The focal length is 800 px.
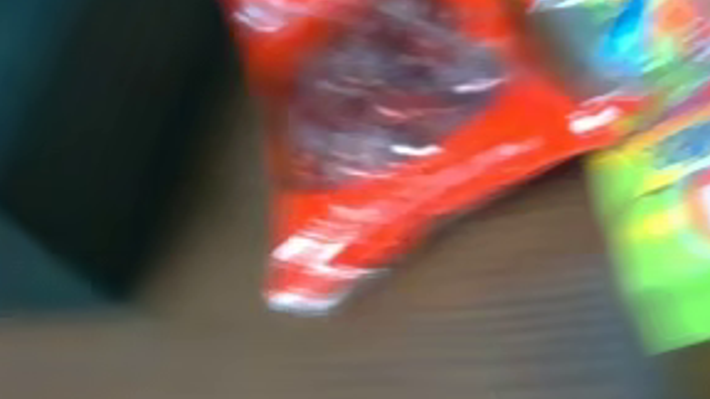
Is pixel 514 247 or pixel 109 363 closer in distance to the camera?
pixel 514 247

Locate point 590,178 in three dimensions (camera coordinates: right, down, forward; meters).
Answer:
(0.072, -0.006, 0.238)

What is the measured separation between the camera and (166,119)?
304 millimetres

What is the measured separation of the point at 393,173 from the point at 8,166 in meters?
0.106

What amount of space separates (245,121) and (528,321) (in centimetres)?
15.0

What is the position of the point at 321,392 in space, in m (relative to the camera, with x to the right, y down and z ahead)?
(-0.009, 0.056, 0.235)

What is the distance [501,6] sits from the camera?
0.263 meters

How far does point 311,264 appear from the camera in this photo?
246mm

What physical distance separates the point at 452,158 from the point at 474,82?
0.087ft

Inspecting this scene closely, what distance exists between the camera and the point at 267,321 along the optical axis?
259 millimetres

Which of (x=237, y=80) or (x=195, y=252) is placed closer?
(x=195, y=252)

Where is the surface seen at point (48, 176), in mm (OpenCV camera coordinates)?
(-88, -7, 249)

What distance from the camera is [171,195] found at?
30.0cm

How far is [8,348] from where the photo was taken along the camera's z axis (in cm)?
30.0

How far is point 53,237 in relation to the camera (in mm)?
248

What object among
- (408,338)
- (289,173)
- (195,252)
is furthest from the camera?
(195,252)

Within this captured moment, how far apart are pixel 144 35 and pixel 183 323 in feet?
0.340

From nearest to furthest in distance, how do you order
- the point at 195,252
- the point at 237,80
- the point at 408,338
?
the point at 408,338 → the point at 195,252 → the point at 237,80

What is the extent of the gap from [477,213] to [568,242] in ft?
0.106

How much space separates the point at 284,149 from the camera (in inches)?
10.74

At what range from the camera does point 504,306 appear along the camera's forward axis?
0.741 ft

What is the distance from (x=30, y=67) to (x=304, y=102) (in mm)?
81

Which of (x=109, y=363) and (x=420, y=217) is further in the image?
(x=109, y=363)
